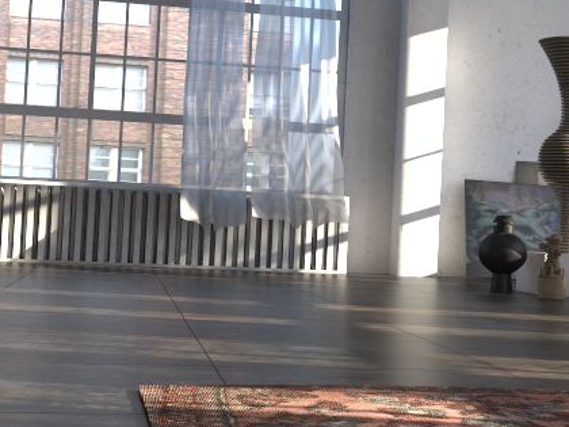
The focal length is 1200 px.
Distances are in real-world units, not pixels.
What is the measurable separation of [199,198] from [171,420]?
32.0ft

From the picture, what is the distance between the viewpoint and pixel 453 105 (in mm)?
13805

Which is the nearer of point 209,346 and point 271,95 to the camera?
point 209,346

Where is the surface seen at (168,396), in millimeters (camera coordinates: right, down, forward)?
(-329, 524, 3491)

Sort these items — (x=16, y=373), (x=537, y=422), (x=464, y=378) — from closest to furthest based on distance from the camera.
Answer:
(x=537, y=422) → (x=16, y=373) → (x=464, y=378)

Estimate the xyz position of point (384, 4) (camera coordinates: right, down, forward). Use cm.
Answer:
(114, -240, 1370)

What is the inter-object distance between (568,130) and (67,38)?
563 centimetres

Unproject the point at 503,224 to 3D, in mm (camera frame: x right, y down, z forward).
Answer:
(1961, 97, 10640)

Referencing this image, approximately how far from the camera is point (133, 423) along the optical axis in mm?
3110

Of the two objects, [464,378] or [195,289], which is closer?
[464,378]

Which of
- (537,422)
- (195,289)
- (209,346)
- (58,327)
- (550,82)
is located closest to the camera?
(537,422)

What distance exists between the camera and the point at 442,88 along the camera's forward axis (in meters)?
13.4

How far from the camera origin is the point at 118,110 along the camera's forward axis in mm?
13268

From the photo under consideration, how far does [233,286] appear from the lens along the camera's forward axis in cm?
975

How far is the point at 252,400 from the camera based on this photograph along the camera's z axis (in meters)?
3.42

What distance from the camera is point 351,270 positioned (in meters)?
13.6

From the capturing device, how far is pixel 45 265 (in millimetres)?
12353

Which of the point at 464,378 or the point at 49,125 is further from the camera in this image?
the point at 49,125

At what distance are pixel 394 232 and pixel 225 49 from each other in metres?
2.78

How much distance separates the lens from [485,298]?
9.47 m

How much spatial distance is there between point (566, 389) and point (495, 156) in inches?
394

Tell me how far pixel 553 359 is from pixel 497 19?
941 cm

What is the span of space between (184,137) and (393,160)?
2422 millimetres
